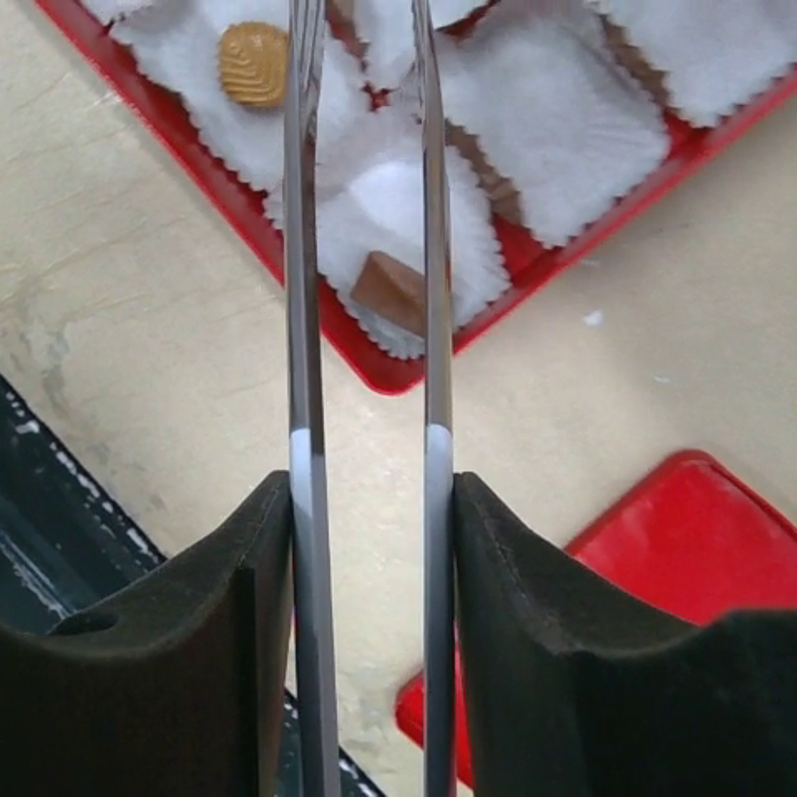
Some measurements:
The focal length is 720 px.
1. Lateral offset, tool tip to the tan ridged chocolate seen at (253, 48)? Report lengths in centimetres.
For the tan ridged chocolate seen at (253, 48): 4.4 centimetres to the left.
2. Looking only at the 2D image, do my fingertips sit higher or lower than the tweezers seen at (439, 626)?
The fingertips are higher in the 2D image.
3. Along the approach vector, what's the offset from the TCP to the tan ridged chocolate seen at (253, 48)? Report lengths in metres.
0.176 metres in the pointing direction.
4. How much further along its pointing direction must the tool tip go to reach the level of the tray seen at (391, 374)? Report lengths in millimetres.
Close to 101 millimetres.
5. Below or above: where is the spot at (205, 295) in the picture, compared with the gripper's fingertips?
The spot at (205, 295) appears above the gripper's fingertips in the picture.
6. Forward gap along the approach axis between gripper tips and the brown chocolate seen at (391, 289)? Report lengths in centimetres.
12.6 centimetres along the approach axis.
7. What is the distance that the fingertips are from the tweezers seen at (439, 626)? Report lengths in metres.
0.035 metres in a straight line.
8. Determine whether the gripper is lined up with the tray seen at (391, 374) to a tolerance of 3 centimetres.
Nope
